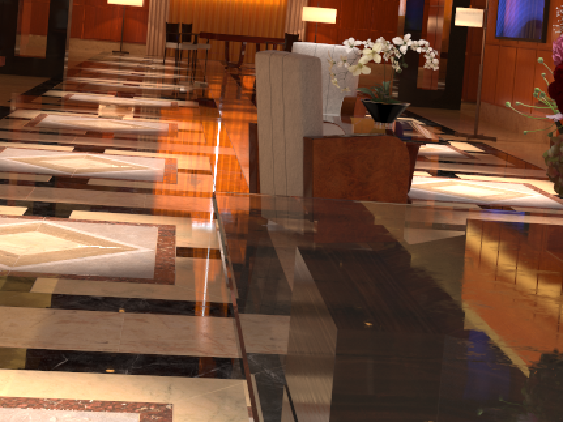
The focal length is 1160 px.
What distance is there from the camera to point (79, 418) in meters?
3.27

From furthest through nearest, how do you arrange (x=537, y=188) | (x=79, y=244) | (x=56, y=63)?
1. (x=56, y=63)
2. (x=537, y=188)
3. (x=79, y=244)

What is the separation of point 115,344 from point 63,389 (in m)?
0.50

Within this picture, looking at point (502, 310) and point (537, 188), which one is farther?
point (537, 188)

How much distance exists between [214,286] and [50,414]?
1.67m

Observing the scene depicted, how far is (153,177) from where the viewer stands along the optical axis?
25.8 feet

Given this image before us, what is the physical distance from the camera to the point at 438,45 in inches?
840

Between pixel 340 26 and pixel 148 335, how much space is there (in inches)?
985

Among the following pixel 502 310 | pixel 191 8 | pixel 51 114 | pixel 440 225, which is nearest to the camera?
pixel 502 310

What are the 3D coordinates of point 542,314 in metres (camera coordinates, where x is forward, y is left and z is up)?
(1.64, -0.37, -0.14)

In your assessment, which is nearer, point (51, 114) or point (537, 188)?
point (537, 188)

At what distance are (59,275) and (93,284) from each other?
193 mm

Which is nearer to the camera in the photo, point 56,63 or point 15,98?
point 15,98

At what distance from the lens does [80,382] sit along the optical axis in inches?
141

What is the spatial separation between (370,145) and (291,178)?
429mm

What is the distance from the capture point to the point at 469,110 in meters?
17.7

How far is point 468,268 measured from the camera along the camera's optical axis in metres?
1.91

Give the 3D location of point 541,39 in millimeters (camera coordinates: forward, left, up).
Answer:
(12970, -2968, 1937)

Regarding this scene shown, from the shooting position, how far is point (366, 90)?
7633mm

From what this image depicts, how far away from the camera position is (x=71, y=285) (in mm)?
4731

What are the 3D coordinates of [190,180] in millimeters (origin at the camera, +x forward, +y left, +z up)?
(7826, 609, 205)

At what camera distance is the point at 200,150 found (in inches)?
376

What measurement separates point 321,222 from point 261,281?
21.4 inches
